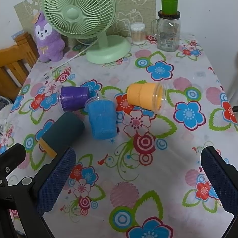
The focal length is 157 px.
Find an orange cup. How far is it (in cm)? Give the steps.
Position in the image: (145, 96)
Opposite edges: (140, 107), (149, 82)
Apparent size = √((149 − 140)² + (107 − 82)²) = 27 px
Real size ≈ 6.1 cm
Depth = focal length × real size ÷ apparent size = 157 × 6.1 ÷ 27 = 35.5 cm
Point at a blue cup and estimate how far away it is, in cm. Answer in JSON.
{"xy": [102, 119], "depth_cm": 32.0}
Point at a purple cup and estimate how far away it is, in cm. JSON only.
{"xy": [74, 97], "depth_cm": 36.9}
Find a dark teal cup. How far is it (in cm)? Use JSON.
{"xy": [62, 131], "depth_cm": 31.2}
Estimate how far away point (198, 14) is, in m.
0.54
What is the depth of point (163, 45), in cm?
50.9
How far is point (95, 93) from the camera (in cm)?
43.6
